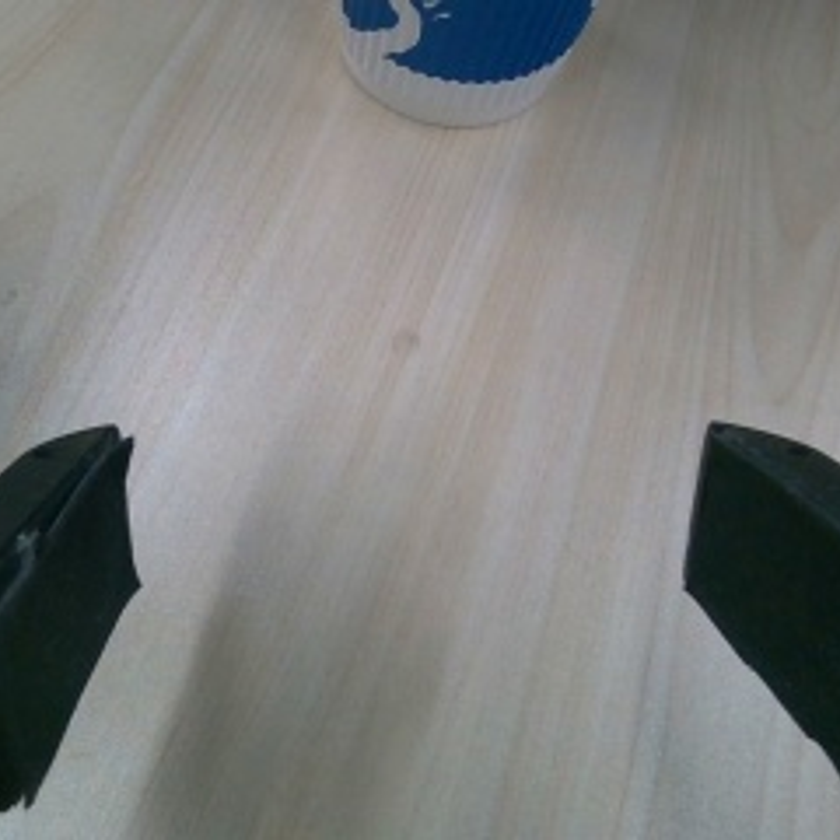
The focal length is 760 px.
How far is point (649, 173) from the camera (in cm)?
18.6
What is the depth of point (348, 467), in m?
0.152
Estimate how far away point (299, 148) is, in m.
0.181
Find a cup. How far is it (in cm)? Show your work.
Pixel: (456, 61)
Endpoints: (348, 63), (561, 63)
Size in the image = 561 − 348 = 213 px
Physical size ≈ 5.0 cm
Depth = focal length × physical size / size in the image = 760 × 5.0 / 213 = 17.8 cm
